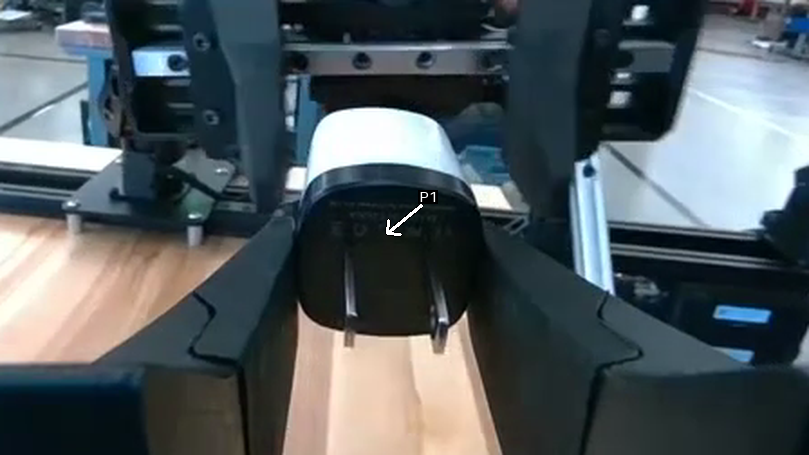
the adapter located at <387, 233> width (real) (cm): 3.0
